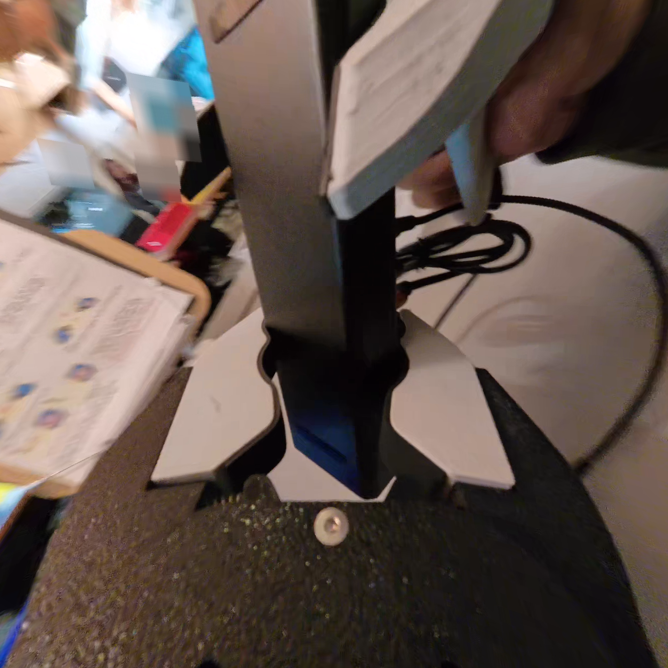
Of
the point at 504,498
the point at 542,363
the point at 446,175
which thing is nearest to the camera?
the point at 504,498

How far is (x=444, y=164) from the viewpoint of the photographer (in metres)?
0.118

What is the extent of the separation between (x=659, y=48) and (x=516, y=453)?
0.485 feet

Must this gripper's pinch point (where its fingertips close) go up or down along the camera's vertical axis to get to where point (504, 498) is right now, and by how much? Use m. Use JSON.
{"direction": "down", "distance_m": 0.044}

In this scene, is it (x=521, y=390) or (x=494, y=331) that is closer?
(x=521, y=390)

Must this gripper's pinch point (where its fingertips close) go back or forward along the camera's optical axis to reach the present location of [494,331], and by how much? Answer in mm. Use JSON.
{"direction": "forward", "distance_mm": 78}

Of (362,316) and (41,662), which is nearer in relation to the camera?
(41,662)

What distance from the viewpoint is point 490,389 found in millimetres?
82

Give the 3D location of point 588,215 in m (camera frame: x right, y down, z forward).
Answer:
(0.196, -0.091, 0.216)

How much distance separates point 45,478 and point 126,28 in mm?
7937

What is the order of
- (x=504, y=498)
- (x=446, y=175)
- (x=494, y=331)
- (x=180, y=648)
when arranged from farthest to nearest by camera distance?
(x=494, y=331) → (x=446, y=175) → (x=504, y=498) → (x=180, y=648)

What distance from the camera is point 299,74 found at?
0.185 feet

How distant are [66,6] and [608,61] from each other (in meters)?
6.045

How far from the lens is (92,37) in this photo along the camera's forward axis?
3.788 m

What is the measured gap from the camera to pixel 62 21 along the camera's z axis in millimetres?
3521

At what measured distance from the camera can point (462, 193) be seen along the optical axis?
7.6 cm

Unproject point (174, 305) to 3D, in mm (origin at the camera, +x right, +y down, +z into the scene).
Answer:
(-253, -45, 445)

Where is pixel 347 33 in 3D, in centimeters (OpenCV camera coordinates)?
(0.3, -5.7, 5.3)

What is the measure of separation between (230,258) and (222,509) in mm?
3673

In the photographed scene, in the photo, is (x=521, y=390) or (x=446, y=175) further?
(x=521, y=390)

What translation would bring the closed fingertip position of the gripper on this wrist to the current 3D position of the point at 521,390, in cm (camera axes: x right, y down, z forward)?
(12.7, 4.8, 4.6)

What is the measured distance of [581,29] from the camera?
3.32 inches

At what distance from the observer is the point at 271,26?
5.7cm

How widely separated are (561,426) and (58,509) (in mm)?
2317

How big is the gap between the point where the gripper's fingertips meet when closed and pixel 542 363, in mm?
152

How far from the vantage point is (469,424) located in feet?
0.234

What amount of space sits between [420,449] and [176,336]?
0.442 m
